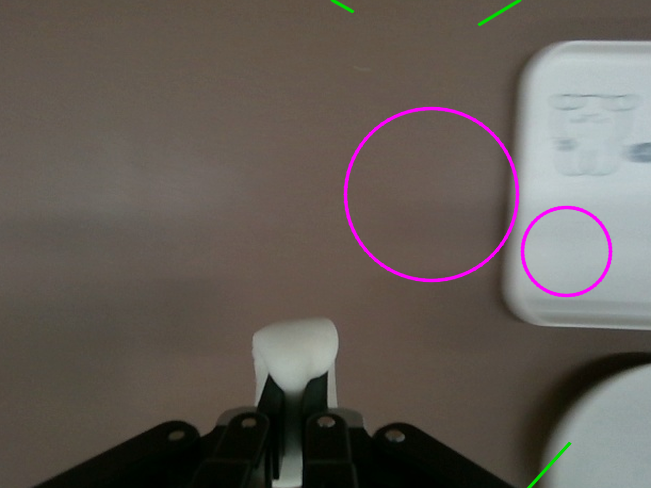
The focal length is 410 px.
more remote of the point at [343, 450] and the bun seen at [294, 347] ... The bun seen at [294, 347]
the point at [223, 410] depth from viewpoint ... 0.361 m
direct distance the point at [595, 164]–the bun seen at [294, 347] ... 0.306 m
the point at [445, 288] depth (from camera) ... 0.345 m
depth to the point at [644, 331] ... 0.344 m
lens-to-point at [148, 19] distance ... 0.329 m
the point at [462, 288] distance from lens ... 0.344 m
